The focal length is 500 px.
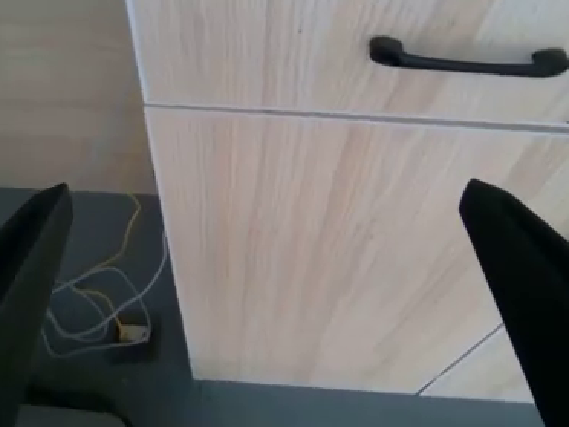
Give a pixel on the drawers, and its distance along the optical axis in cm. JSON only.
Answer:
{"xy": [418, 35], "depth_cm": 33.8}

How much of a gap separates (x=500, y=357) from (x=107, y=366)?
803 millimetres

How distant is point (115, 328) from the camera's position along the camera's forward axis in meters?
1.16

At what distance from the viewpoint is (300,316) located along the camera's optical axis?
74.8 centimetres

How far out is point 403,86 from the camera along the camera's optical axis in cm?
37.4

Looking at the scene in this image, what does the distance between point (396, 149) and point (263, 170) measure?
11.4cm

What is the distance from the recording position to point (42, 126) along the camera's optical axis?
111.7 cm

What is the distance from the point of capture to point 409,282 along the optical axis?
2.151ft

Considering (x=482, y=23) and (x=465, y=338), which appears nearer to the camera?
(x=482, y=23)

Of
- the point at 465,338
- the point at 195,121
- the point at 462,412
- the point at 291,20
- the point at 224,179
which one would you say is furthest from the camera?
the point at 462,412

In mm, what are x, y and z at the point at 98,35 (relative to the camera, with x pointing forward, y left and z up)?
(920, 348, 331)

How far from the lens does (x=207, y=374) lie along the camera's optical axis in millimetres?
1024

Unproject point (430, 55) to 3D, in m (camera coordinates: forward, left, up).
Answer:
(0.352, -0.097, 0.105)

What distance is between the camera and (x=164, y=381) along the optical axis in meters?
1.10

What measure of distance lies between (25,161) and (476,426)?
1208mm

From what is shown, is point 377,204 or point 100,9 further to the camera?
point 100,9

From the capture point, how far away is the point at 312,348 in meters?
0.87

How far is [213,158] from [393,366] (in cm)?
68.0
